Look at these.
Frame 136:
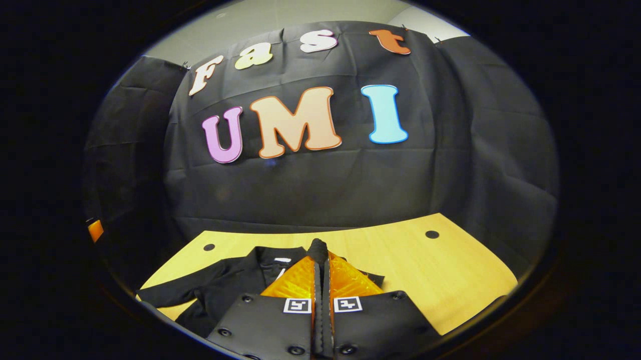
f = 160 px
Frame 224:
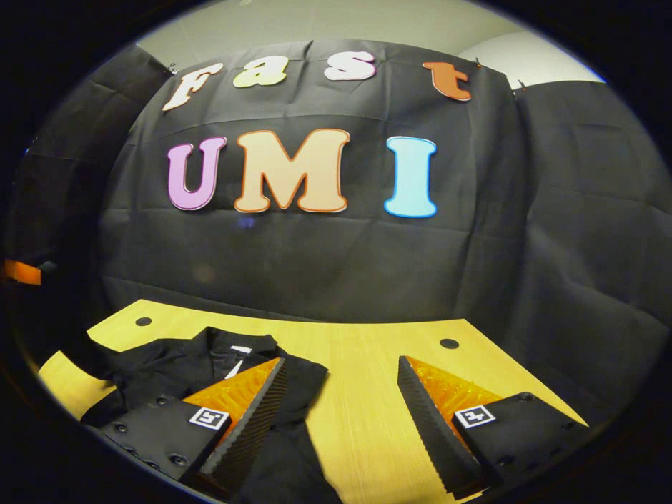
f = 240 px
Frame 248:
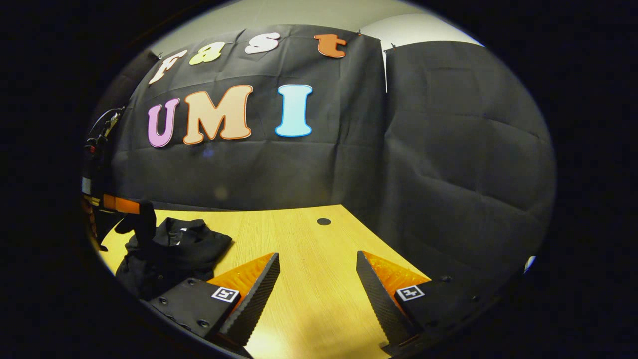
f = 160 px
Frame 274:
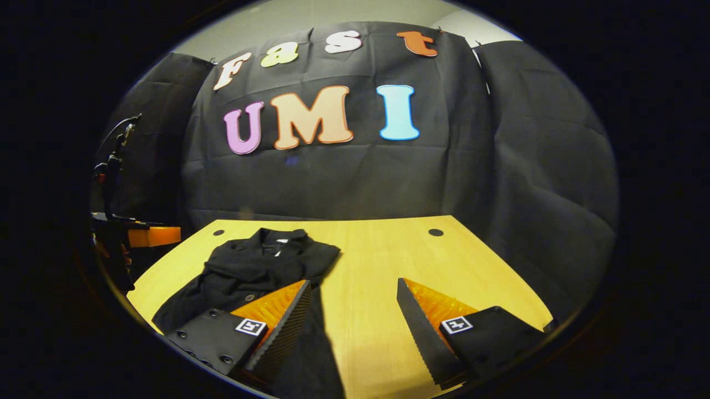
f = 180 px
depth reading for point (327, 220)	87.9 cm
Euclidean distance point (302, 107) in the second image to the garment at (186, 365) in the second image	90.7 cm
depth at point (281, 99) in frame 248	63.9 cm
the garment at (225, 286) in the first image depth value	32.1 cm
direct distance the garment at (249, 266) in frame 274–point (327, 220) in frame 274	55.6 cm
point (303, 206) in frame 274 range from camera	86.8 cm
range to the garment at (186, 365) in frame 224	34.2 cm
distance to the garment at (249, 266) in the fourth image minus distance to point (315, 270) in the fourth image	-7.5 cm
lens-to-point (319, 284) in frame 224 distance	75.5 cm
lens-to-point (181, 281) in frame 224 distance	76.8 cm
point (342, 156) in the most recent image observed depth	75.6 cm
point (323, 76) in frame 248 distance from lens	62.5 cm
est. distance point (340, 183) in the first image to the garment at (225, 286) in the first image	60.7 cm
